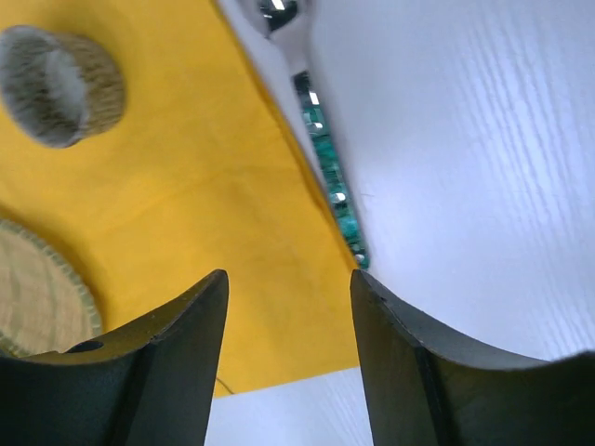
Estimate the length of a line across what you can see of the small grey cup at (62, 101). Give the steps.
Real size ≈ 6.7 cm
Opposite edges: (62, 33), (62, 147)
Apparent size = 147 − 33 = 114 px
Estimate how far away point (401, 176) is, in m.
0.222
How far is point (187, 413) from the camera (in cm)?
9.3
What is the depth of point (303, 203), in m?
0.243
